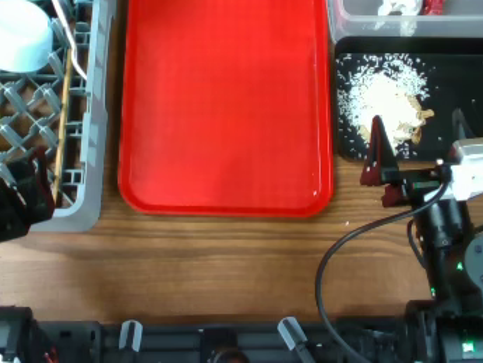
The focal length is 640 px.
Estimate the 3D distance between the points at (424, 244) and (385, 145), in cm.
11.3
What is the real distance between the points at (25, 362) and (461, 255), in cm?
46.3
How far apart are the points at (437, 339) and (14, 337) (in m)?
0.436
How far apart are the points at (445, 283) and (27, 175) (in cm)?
43.6
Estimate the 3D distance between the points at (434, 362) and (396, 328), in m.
0.094
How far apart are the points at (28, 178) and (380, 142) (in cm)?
37.6
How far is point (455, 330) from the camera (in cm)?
63.9
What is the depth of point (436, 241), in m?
0.671
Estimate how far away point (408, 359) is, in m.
0.727
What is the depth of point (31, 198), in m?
0.610
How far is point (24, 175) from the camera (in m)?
0.606
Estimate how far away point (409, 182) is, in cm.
67.6
